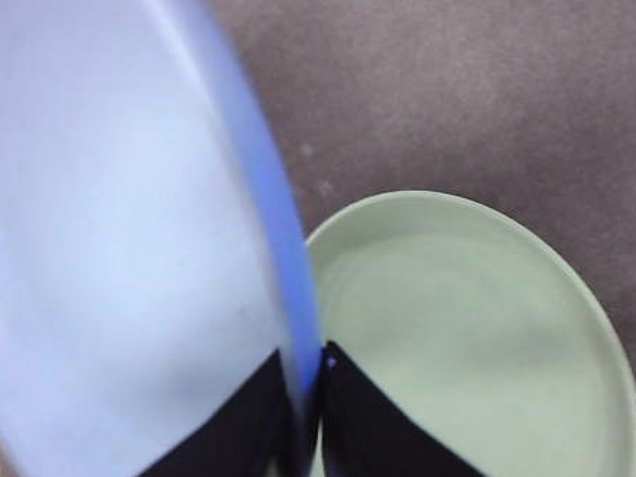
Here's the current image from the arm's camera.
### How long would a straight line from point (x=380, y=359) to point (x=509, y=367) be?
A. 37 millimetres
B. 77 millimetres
B. 77 millimetres

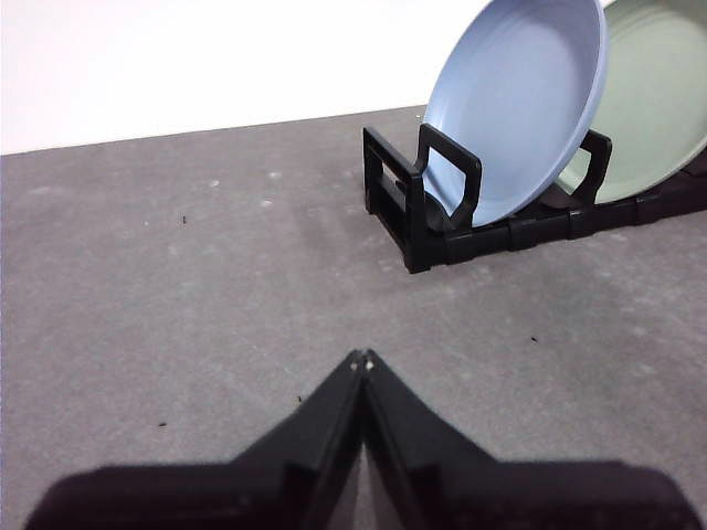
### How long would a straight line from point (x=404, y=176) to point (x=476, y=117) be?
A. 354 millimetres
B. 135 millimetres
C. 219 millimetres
B. 135 millimetres

